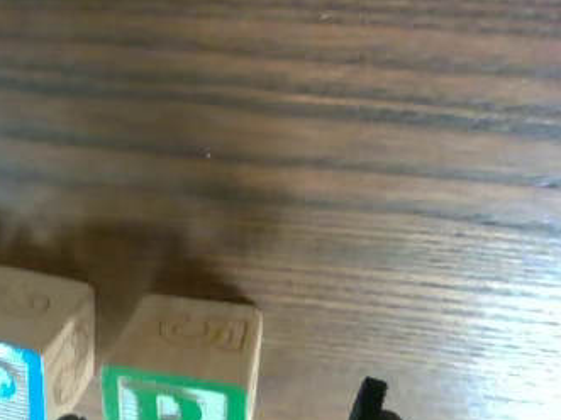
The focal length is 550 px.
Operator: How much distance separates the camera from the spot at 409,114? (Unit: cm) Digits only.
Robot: 11.5
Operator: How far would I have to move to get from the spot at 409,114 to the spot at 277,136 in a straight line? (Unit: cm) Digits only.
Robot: 2.6
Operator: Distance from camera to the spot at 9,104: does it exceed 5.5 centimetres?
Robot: Yes
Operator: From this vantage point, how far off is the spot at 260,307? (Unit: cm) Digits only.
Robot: 13.3
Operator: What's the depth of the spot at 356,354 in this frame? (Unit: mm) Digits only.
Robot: 136
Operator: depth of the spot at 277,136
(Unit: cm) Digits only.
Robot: 11.8
